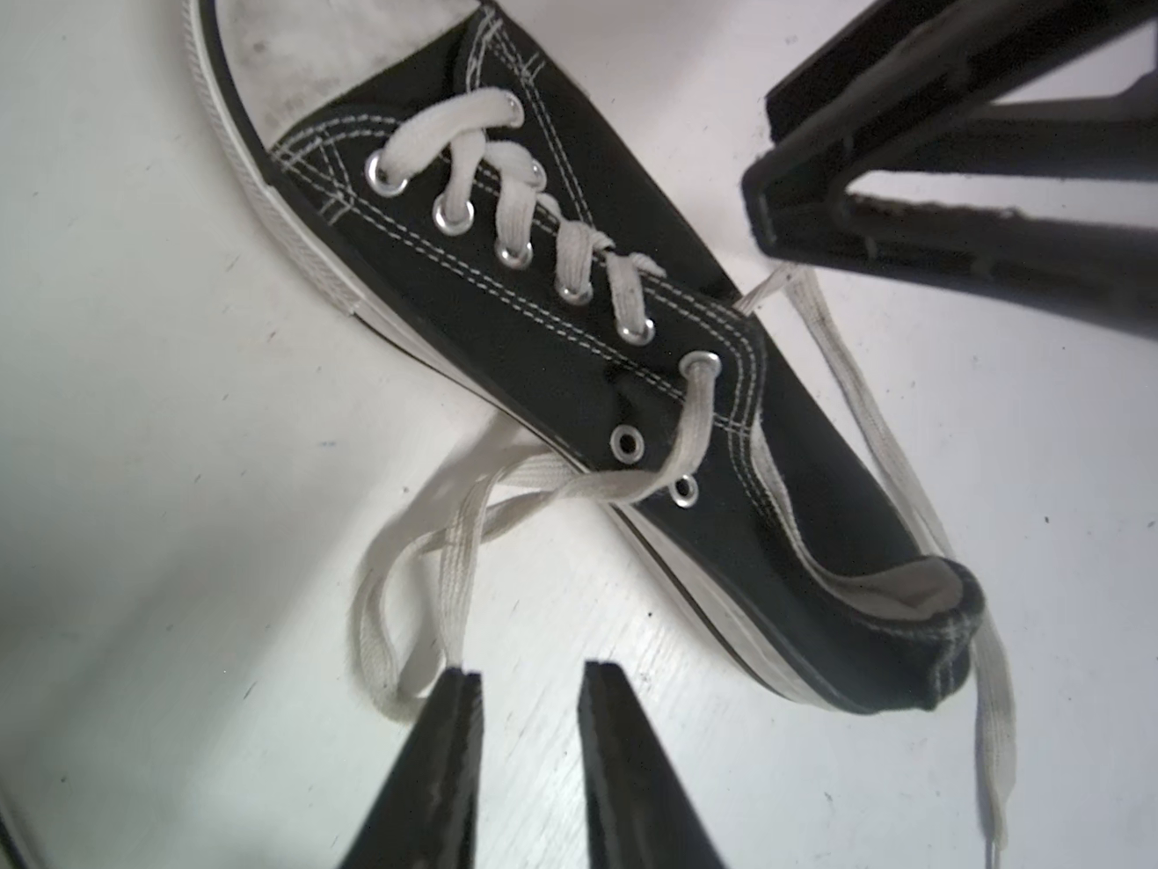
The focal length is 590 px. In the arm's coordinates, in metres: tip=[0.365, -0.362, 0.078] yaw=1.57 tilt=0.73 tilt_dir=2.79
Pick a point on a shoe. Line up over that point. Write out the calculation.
Shoe: at (437, 175)
Going straight down, the gripper lands at: (462, 610)
Offset right in the image ~ -0.014 m
Offset up in the image ~ 0.096 m
Image right, in the arm's axes = (cos(yaw), sin(yaw)) = (cos(1.57), sin(1.57)) = (0.001, 1.000)
Image up, in the arm's axes = (-sin(yaw), cos(yaw)) = (-1.000, 0.001)
Move = offset right * image right + offset up * image up = -0.014 * (0.001, 1.000) + 0.096 * (-1.000, 0.001) = (-0.096, -0.014) m
Goal = tip + move = (0.365, -0.362) + (-0.096, -0.014) = (0.269, -0.376) m
Length of the move = sqrt((-0.096)**2 + (-0.014)**2) = 0.097 m
Lined up to begin with (within 0.02 m)? 0.097 >= 0.02, so no
